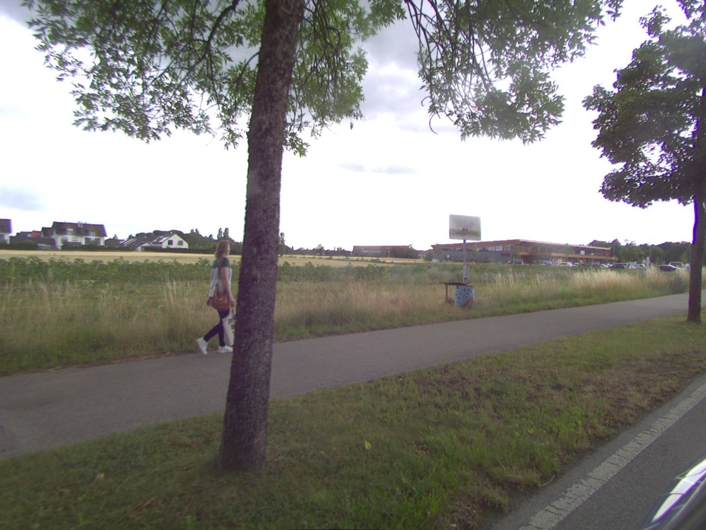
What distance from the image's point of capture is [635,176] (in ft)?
36.0

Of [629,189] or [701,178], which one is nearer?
[701,178]

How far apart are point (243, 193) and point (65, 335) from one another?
214 inches

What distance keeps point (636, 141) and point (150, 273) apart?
2310 centimetres

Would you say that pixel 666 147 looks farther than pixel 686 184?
Yes

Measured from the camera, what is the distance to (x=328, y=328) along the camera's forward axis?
8.74m

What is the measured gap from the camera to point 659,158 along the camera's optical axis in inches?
462

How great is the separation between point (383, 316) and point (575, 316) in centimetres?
552

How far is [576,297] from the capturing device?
1573cm

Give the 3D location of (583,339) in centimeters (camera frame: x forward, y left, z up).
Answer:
(819, -421, -131)

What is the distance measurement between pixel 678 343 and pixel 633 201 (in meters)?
4.38

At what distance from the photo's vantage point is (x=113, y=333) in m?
6.74

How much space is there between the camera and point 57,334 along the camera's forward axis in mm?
6532

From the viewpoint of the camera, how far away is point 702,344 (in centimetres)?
774

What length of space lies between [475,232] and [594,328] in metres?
4.32

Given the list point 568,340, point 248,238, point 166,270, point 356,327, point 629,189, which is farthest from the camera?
point 166,270

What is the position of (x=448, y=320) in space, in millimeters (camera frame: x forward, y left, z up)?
(10932, -2359, -1314)

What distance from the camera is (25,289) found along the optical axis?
1633 centimetres

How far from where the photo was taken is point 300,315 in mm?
9062

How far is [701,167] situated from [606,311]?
501cm

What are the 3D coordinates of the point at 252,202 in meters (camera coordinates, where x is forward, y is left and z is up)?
(2.75, 0.64, 0.38)

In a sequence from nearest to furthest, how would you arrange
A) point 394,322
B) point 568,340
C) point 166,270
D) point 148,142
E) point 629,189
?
point 148,142
point 568,340
point 394,322
point 629,189
point 166,270

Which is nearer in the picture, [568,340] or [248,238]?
[248,238]
